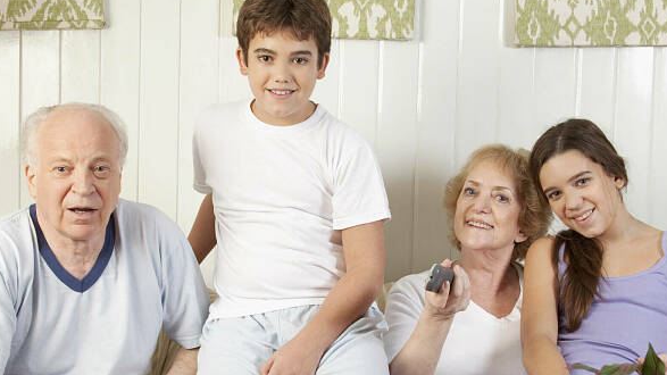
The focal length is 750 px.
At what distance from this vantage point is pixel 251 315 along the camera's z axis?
5.88ft

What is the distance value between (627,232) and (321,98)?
1109 millimetres

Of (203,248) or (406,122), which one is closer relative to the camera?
(203,248)

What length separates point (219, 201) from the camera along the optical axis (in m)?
1.93

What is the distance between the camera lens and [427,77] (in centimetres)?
258

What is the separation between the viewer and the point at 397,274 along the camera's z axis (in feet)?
8.80

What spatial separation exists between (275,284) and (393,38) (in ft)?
3.50

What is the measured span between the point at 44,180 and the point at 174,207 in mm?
1055

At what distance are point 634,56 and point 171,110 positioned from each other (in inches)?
62.7

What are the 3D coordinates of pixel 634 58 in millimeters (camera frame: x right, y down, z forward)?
(1022, -438, 2559)

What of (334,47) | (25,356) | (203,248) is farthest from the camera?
(334,47)

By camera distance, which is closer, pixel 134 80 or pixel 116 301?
pixel 116 301

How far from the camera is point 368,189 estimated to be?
1837mm

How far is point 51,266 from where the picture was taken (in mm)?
1608

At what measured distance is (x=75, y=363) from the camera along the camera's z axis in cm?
164

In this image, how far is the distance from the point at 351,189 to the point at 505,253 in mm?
562

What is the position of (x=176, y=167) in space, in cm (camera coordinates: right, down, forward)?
(-55, -7, 263)

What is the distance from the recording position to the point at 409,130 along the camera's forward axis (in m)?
2.60

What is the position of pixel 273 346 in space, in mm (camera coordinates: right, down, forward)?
(-140, 369, 1755)

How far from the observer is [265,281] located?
1808mm

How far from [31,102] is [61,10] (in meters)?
0.34

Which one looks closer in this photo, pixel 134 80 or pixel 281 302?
pixel 281 302

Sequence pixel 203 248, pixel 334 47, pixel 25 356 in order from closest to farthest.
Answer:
pixel 25 356 → pixel 203 248 → pixel 334 47
